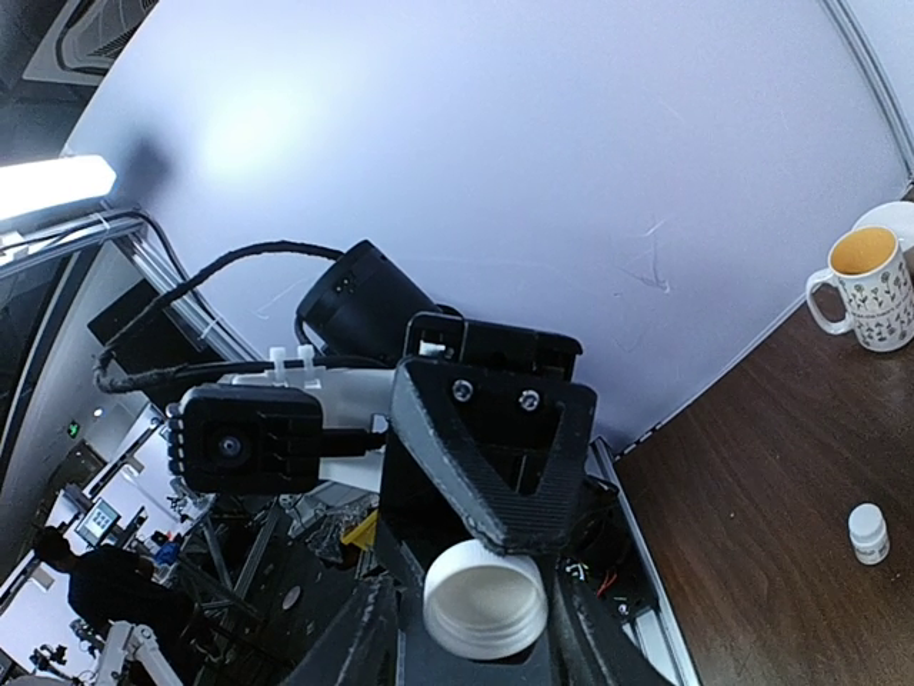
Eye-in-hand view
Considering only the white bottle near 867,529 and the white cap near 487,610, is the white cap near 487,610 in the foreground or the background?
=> The foreground
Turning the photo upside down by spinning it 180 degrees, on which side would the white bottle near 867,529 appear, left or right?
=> Left
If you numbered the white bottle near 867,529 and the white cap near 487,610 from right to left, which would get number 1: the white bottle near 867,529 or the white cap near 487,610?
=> The white bottle
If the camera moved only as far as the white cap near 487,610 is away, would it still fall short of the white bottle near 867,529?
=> Yes
